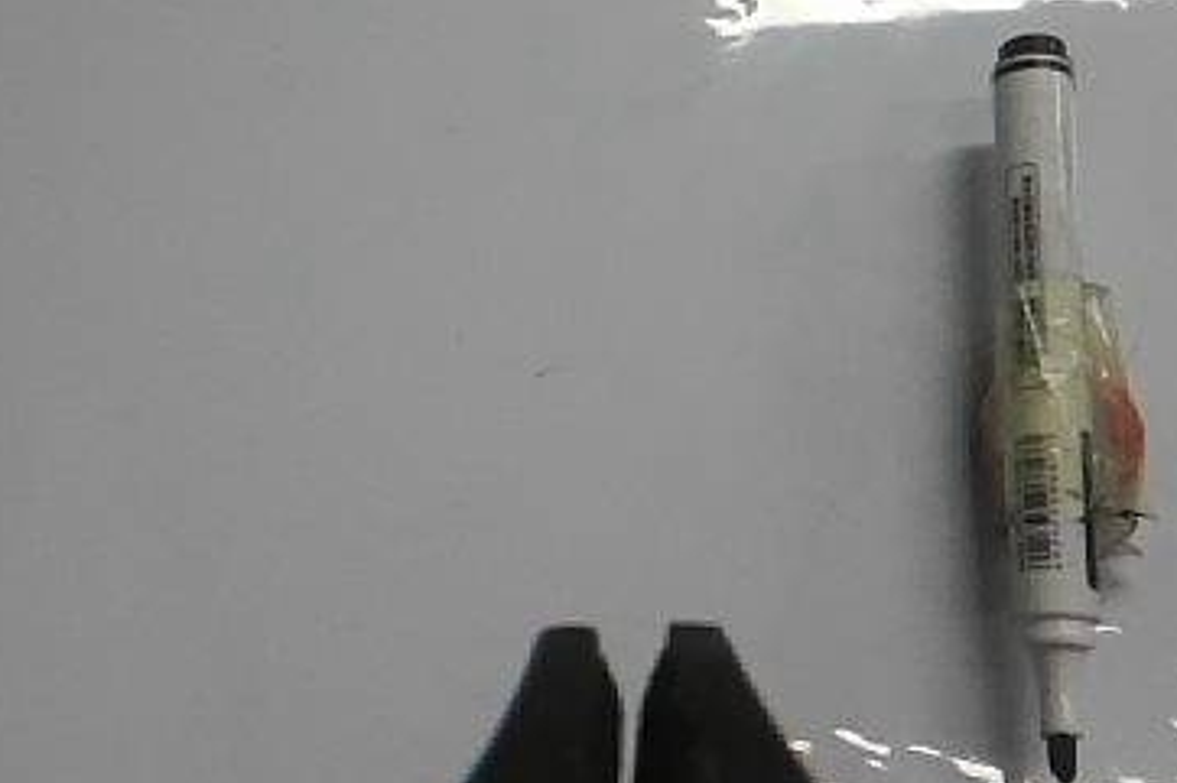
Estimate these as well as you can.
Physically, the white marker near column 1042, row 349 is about 0.13 m in length.
